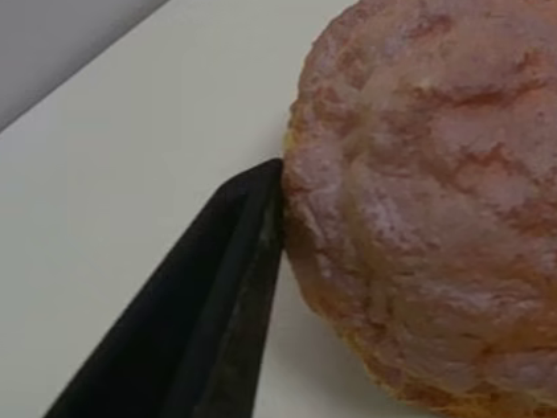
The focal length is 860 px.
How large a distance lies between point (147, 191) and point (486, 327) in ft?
0.335

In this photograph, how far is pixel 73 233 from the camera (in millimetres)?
190

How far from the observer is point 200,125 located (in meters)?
0.193

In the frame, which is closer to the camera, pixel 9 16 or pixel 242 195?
pixel 242 195

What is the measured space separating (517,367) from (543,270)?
16 millimetres

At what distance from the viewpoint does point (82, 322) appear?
18.0 centimetres

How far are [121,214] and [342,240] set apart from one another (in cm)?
8.6

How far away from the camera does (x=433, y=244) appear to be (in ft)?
0.336

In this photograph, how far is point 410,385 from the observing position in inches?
4.96

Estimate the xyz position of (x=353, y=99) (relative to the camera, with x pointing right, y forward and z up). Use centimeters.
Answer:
(1.0, 11.4, 1.4)

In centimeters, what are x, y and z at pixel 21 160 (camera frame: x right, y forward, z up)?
(-5.5, 20.3, 1.1)

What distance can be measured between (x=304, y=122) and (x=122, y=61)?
0.098m

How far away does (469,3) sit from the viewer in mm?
109

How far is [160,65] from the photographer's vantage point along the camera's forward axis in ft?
0.667

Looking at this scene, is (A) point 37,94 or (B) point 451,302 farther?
(A) point 37,94

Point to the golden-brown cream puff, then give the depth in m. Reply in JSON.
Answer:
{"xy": [516, 179], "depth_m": 0.097}

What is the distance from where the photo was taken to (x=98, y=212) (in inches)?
7.48
